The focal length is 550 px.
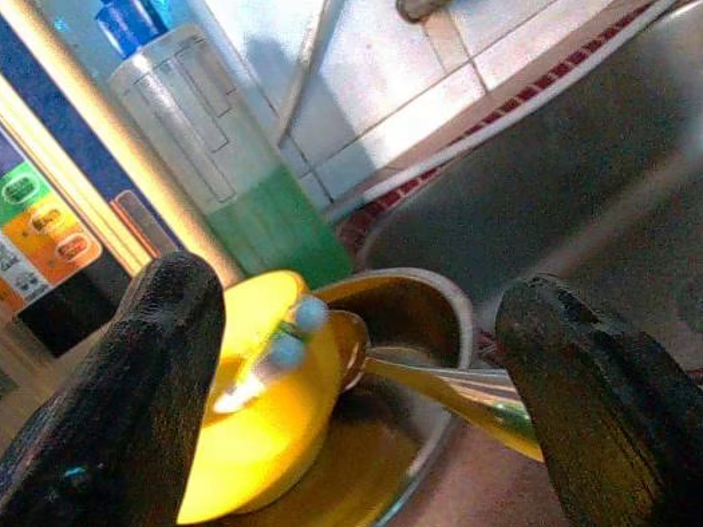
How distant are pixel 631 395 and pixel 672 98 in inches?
20.22

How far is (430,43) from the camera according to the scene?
20.00 inches

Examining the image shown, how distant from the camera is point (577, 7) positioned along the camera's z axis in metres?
0.55

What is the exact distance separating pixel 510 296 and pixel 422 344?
0.12 m

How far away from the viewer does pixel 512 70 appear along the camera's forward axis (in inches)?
21.23

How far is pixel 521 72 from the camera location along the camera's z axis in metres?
0.53

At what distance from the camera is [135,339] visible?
7.0 centimetres

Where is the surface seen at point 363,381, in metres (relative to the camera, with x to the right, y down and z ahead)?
(0.005, 0.048, 0.221)

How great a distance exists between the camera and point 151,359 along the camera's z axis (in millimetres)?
68

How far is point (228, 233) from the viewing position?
0.30m

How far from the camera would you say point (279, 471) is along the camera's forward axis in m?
0.18

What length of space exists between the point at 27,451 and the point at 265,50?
1.496 ft

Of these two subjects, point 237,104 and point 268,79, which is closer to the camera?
point 237,104

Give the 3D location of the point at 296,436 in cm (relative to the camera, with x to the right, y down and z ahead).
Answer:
(-1.8, 5.5, 17.1)

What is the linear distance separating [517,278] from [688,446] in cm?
42.5

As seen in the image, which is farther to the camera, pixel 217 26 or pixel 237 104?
pixel 217 26

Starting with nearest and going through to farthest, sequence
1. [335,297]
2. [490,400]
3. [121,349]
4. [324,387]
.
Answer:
[121,349]
[490,400]
[324,387]
[335,297]
